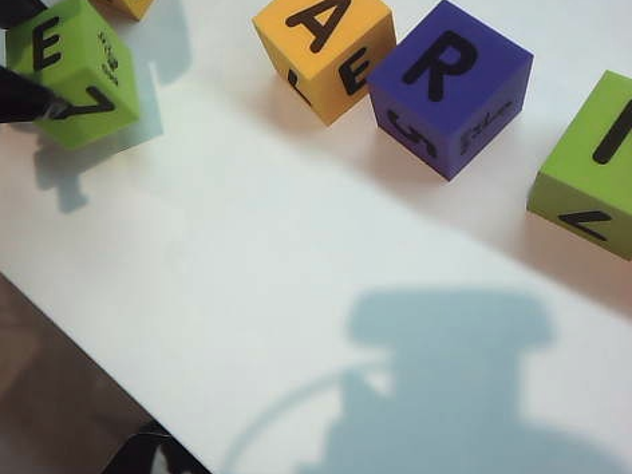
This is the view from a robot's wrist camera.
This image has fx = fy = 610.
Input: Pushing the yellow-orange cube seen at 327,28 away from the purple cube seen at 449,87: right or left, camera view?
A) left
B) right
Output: A
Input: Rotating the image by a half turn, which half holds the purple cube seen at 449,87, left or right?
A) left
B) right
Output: A
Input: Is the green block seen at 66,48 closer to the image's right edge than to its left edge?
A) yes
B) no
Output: B
